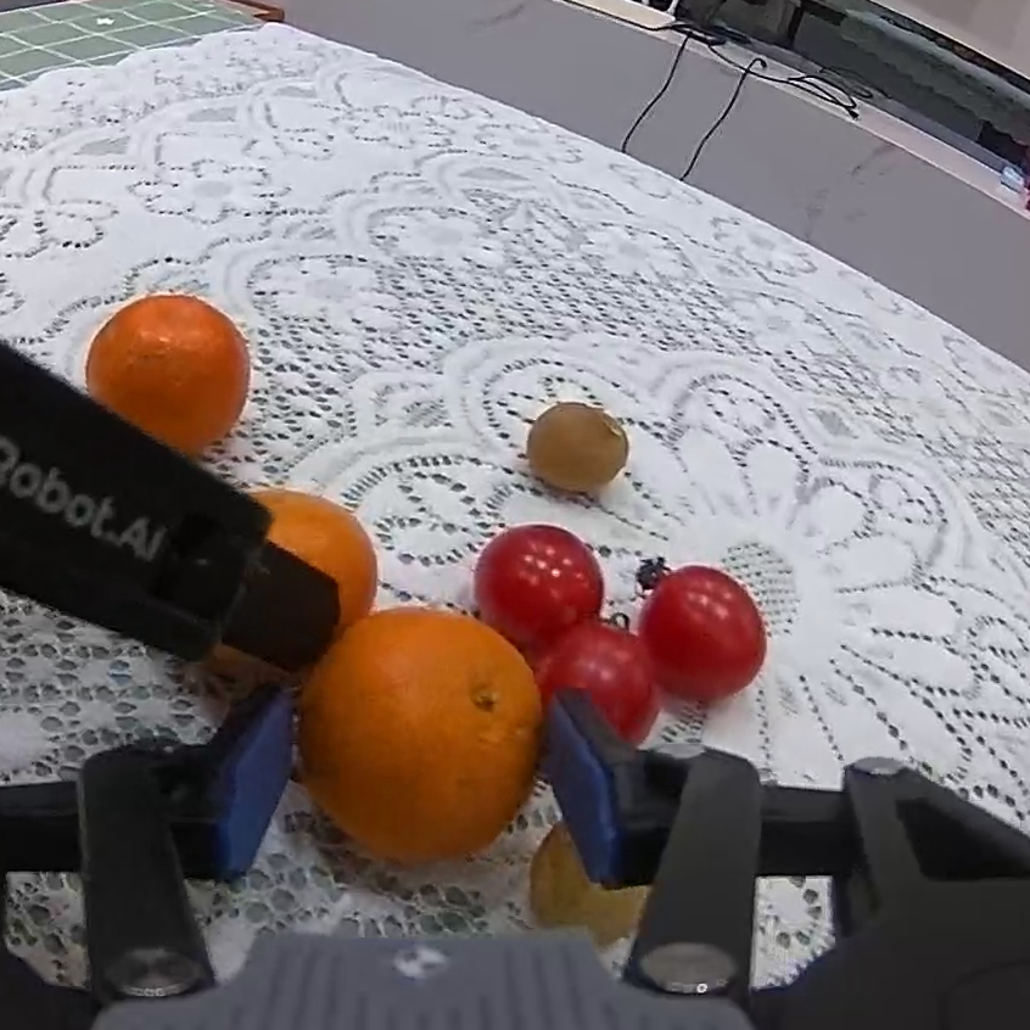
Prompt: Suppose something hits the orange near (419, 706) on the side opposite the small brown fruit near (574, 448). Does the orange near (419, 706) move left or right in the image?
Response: right

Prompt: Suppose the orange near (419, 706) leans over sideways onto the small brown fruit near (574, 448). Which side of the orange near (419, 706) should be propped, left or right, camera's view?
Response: right

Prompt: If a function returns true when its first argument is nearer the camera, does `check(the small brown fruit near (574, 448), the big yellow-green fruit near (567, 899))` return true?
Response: no

